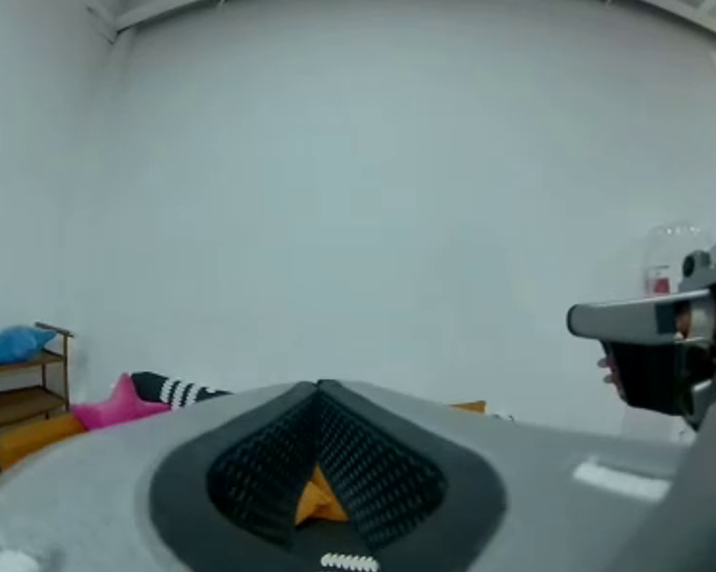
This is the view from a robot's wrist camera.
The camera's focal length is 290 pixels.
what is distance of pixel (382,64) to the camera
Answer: From the lens, pixel (382,64) is about 43.5in away.
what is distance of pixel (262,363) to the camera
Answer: From the lens, pixel (262,363) is about 44.2in away.
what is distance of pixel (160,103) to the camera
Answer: From the lens, pixel (160,103) is about 45.8in away.
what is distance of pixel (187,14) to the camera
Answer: From the lens, pixel (187,14) is about 45.9in away.
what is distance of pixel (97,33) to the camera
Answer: From the lens, pixel (97,33) is about 38.5in away.
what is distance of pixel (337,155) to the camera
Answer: From the lens, pixel (337,155) is about 43.8in away.
